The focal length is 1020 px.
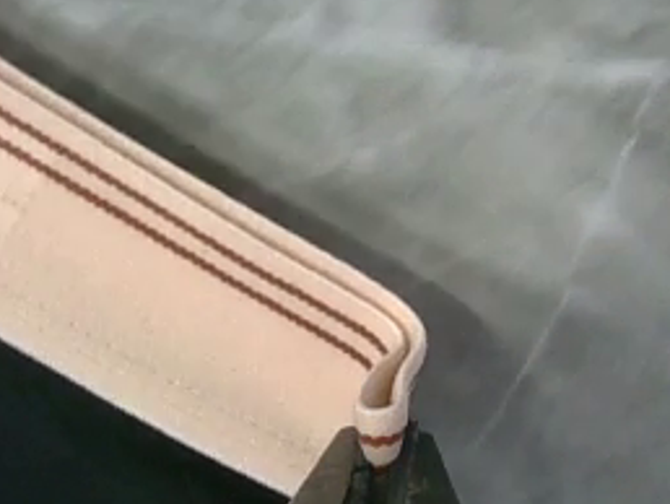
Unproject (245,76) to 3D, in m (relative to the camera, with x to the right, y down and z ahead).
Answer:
(-0.013, -0.025, 0.150)

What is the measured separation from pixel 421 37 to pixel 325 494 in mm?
64

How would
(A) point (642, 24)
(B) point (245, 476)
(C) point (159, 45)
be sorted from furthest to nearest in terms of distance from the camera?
(B) point (245, 476), (C) point (159, 45), (A) point (642, 24)

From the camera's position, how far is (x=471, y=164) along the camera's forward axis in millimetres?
146

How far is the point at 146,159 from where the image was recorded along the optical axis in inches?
6.17

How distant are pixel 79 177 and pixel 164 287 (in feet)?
0.068

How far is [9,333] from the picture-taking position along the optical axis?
6.83 inches

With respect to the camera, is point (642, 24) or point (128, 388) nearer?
point (642, 24)

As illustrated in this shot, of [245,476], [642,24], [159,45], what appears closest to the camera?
[642,24]

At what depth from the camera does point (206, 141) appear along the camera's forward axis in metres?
0.156

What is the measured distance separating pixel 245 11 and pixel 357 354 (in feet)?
0.172

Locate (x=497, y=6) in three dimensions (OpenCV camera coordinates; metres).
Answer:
(0.022, -0.032, 0.136)

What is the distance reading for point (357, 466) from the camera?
12.4cm

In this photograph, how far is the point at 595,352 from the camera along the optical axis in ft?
0.496

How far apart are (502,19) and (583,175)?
0.079ft

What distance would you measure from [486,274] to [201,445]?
57mm

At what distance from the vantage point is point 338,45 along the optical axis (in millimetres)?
145

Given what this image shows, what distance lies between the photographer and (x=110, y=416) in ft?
0.579

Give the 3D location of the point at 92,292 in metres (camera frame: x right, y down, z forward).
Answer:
(-0.038, 0.007, 0.165)

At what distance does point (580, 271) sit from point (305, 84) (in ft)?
0.157

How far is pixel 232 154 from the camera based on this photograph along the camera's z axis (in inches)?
6.13

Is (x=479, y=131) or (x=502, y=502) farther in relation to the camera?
(x=502, y=502)
